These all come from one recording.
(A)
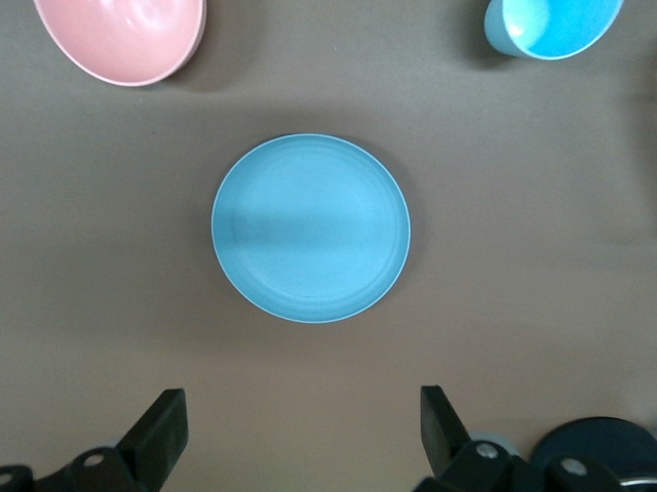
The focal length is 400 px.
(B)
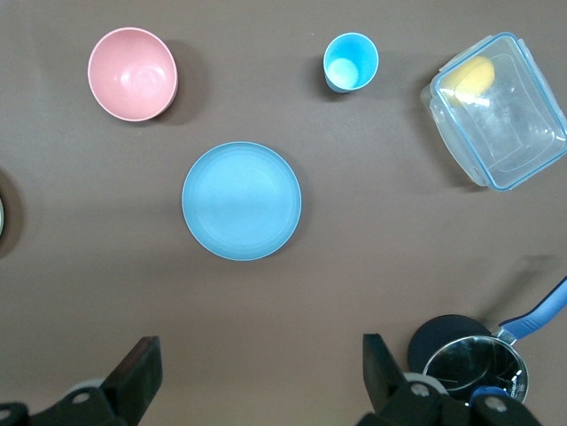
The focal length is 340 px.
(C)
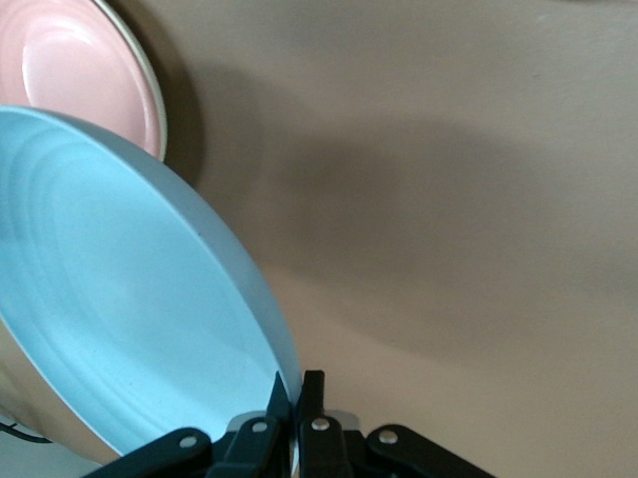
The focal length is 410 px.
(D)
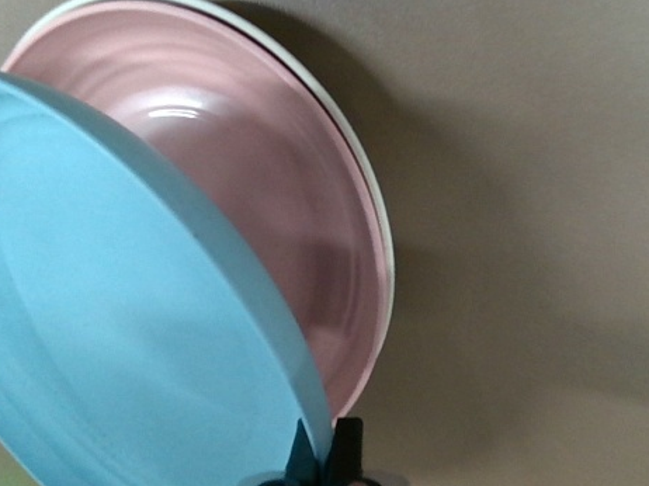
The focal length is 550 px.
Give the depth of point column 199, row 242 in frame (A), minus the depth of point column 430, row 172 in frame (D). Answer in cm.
23.2 cm
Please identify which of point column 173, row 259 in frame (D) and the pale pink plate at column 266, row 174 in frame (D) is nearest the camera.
point column 173, row 259 in frame (D)
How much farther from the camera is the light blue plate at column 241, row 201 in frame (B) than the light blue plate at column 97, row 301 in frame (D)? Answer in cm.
40.6 cm
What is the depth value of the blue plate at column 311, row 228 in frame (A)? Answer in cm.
roughly 42.1 cm
